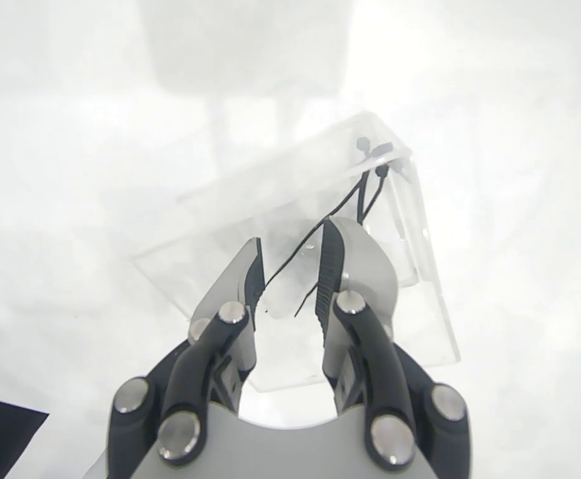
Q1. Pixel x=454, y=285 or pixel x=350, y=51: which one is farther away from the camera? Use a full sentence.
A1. Between pixel x=350, y=51 and pixel x=454, y=285, the one that lies farther from the camera is pixel x=454, y=285.

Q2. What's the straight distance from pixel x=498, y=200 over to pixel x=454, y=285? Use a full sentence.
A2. Pixel x=498, y=200 and pixel x=454, y=285 sit about 4.8 centimetres from each other.

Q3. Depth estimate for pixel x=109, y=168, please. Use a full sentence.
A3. The distance from the camera to pixel x=109, y=168 is 12.2 centimetres.

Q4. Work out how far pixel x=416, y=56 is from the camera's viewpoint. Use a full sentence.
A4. Pixel x=416, y=56 lies at roughly 9.1 centimetres from the camera.

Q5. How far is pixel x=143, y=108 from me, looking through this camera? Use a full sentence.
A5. In this image, the depth of pixel x=143, y=108 is roughly 10.7 centimetres.

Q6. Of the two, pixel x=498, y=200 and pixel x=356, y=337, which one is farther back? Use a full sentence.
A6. In terms of distance to the camera, between pixel x=498, y=200 and pixel x=356, y=337 the larger belongs to pixel x=498, y=200.

